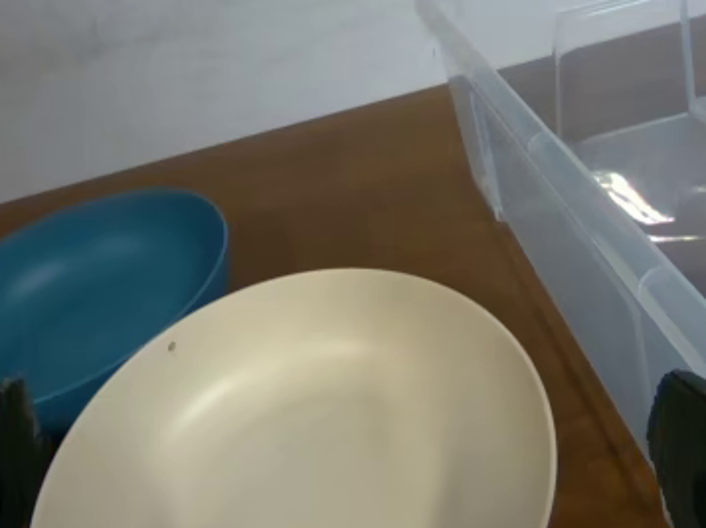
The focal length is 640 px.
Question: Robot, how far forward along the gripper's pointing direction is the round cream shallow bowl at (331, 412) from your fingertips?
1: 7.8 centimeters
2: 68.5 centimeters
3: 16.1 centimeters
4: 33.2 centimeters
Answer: 3

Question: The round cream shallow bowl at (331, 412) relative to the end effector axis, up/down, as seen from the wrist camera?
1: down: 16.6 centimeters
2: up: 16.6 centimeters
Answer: 1

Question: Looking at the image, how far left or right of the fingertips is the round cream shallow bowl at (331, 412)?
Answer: Left: 1.0 centimeters

